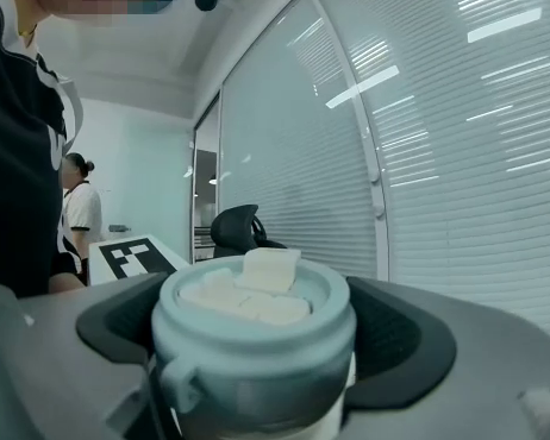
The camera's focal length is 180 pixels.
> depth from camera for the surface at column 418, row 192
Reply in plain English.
The surface at column 418, row 192 sits about 0.409 m away.
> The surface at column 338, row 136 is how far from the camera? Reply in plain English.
Maybe 0.572 m.
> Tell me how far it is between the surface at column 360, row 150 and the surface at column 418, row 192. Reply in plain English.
Around 0.214 m.
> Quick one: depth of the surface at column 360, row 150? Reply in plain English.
That's 0.520 m.
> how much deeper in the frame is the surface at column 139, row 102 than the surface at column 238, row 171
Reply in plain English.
I'd say 0.482 m.
